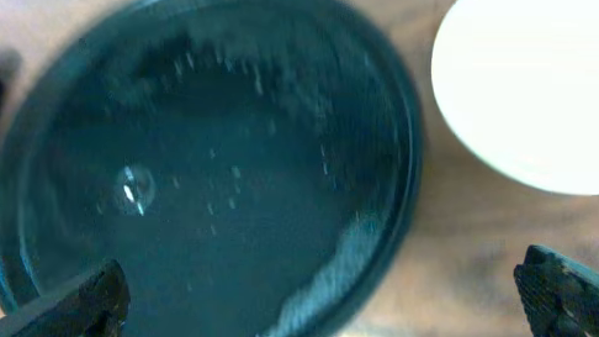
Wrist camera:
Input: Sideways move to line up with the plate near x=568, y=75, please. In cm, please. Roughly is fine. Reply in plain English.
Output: Best guess: 20 cm to the right.
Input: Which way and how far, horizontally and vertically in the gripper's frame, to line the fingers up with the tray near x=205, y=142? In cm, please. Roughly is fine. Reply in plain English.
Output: The gripper should go 9 cm to the left and 7 cm down.
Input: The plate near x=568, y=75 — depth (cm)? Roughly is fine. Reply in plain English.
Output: Depth: 31 cm.
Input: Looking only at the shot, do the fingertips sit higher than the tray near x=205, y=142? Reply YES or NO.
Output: NO.
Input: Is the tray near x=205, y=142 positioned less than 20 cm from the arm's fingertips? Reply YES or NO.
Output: NO
